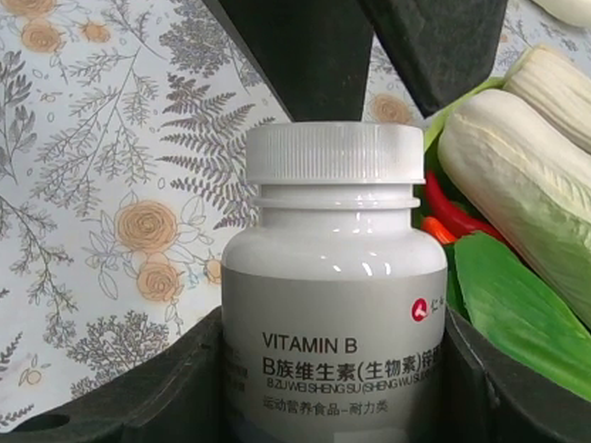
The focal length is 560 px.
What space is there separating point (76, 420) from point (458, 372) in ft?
0.232

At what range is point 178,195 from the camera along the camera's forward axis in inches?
15.92

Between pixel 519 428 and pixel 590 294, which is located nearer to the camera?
pixel 519 428

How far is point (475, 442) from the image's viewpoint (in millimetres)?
98

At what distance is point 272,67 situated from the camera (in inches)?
5.85

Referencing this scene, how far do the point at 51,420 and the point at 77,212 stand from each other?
0.324 m

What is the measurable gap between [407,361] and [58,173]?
1.117 ft

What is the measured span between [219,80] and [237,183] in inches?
3.87

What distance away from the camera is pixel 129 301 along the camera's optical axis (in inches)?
14.16

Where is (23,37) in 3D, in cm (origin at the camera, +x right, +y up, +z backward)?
(-20.1, 13.6, -43.6)

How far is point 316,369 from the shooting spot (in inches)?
4.08

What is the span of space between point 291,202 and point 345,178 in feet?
0.038

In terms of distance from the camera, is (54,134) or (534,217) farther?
(54,134)

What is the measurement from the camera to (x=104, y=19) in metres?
0.464

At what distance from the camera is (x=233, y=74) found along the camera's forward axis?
0.471 m

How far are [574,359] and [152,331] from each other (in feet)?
0.810

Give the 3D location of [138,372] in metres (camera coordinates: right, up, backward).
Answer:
(-0.027, -0.027, -0.099)

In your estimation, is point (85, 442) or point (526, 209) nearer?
point (85, 442)

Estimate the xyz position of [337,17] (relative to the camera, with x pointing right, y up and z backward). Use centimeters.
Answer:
(1.2, 5.5, -15.2)

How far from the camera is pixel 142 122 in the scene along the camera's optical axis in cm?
42.6

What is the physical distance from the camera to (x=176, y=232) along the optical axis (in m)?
0.391

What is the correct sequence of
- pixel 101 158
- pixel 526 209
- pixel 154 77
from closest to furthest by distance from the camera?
pixel 526 209 < pixel 101 158 < pixel 154 77

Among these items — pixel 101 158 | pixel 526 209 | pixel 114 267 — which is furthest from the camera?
pixel 101 158
